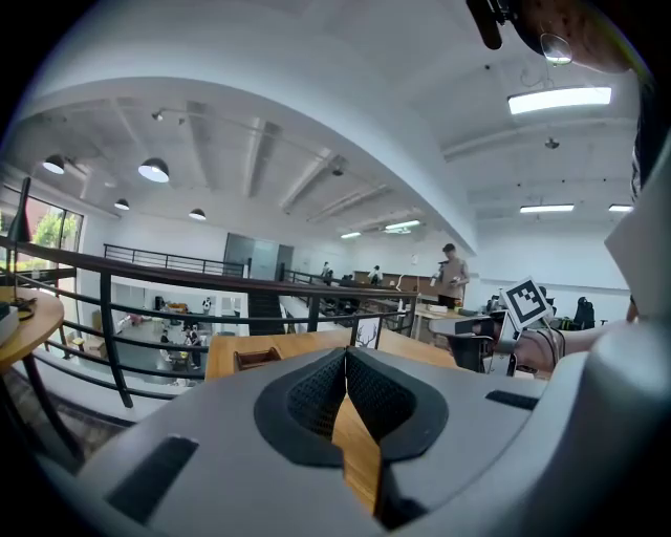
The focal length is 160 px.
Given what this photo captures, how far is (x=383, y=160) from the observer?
1301 millimetres

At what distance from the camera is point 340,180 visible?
12.972 ft

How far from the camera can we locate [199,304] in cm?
461.8

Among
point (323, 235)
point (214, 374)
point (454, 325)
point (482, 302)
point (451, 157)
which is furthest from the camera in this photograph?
point (323, 235)

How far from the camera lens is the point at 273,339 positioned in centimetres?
66.7

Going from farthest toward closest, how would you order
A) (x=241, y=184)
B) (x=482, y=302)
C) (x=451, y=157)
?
1. (x=241, y=184)
2. (x=482, y=302)
3. (x=451, y=157)

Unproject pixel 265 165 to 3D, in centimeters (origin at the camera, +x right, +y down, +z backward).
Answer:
(-202.5, -280.2, -360.7)

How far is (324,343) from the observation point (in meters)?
0.720

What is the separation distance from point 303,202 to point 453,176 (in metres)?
4.672

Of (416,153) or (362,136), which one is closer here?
(362,136)

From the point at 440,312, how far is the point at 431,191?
168.9cm

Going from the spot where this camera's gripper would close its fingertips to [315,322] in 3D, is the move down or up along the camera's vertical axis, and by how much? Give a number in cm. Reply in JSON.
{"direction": "down", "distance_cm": 31.6}

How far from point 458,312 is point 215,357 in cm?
258.2

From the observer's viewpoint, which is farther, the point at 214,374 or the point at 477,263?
the point at 477,263

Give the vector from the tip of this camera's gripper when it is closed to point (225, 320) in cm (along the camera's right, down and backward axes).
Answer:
(-63.8, 23.0, -62.9)

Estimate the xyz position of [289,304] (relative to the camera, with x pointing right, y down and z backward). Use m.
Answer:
(-1.541, 1.086, -4.615)

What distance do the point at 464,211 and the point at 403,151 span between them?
2507 millimetres

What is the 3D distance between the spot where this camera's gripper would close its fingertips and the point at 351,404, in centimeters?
38.6

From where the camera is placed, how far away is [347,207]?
5.115m

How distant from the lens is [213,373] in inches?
13.24

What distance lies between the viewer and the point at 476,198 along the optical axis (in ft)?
9.896

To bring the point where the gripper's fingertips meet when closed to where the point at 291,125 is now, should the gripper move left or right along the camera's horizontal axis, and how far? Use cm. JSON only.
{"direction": "left", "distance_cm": 37.7}

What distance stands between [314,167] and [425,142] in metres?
2.668

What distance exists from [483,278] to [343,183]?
4774mm

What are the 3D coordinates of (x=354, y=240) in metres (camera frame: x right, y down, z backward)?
(0.603, -1.213, -6.742)

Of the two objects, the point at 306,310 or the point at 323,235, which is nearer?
the point at 306,310

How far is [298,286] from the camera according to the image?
3.116ft
